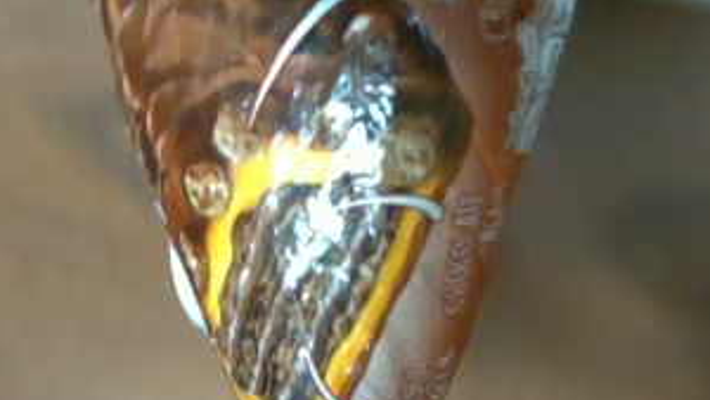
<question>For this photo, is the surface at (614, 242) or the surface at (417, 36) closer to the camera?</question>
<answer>the surface at (417, 36)</answer>
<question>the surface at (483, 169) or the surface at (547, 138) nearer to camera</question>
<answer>the surface at (483, 169)</answer>
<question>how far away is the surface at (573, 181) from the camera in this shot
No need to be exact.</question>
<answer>about 29 centimeters</answer>
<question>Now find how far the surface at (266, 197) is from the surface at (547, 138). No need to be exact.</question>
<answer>about 25 centimeters</answer>
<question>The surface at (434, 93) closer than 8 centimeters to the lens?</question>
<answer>yes</answer>
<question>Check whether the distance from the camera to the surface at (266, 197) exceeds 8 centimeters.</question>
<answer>no</answer>
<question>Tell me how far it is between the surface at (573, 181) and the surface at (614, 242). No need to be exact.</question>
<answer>about 3 centimeters</answer>
